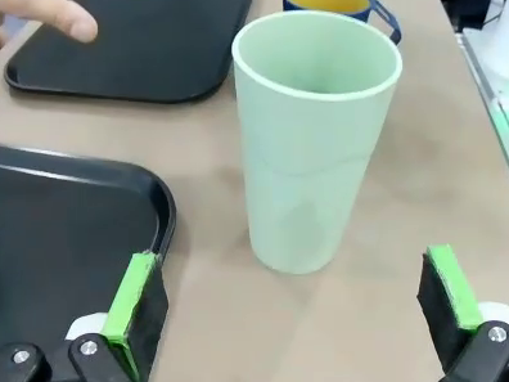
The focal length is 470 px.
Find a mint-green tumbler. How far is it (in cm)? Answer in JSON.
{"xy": [314, 138], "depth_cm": 21.8}
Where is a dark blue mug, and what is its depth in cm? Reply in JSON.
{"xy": [334, 0], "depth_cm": 42.5}
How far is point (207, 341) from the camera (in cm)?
27.1
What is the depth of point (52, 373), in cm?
8.5
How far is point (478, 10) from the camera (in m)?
2.609
